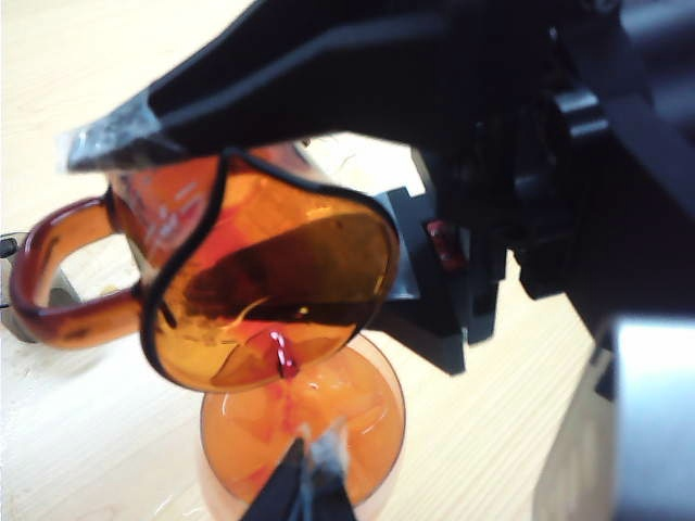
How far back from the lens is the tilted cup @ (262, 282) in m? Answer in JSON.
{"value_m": 0.109}

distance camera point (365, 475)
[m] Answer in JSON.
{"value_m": 0.164}

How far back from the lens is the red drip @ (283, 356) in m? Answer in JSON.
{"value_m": 0.125}

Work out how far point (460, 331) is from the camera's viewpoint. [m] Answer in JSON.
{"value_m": 0.136}

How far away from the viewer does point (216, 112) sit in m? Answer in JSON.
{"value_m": 0.092}

